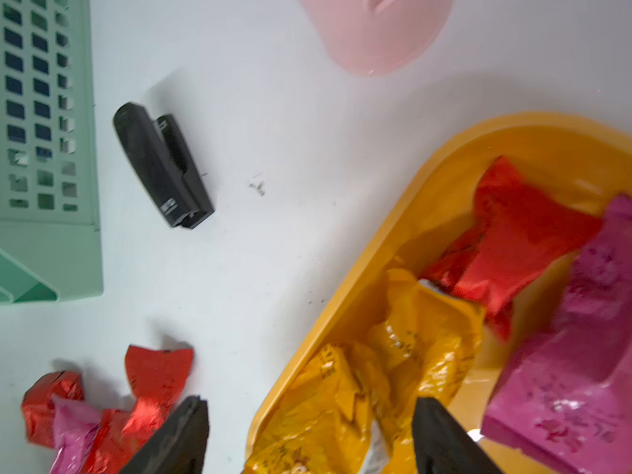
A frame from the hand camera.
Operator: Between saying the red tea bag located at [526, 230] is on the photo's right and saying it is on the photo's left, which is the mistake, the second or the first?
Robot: the second
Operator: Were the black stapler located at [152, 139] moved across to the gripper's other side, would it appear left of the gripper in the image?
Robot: no
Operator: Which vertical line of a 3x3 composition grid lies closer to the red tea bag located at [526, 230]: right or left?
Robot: right
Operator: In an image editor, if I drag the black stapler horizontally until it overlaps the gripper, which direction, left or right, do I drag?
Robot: right
